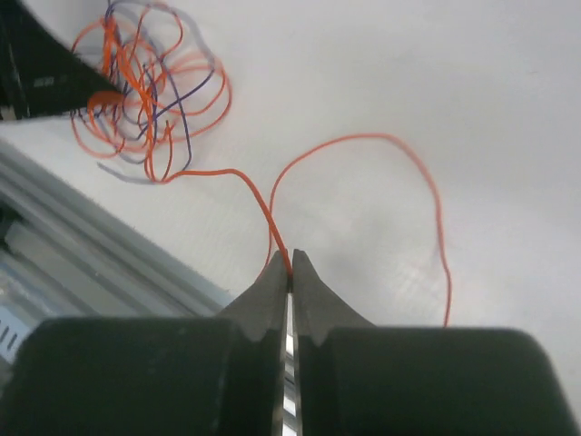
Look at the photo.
3D distance between the surface at column 142, row 14 and the surface at column 313, row 262 (centimeters): 28
farther-by the surface at column 142, row 14 vs the surface at column 362, row 123 (centimeters): 4
measured depth of the surface at column 268, row 271 (centimeters): 12
viewer distance to the surface at column 313, row 262 (centimeters): 28
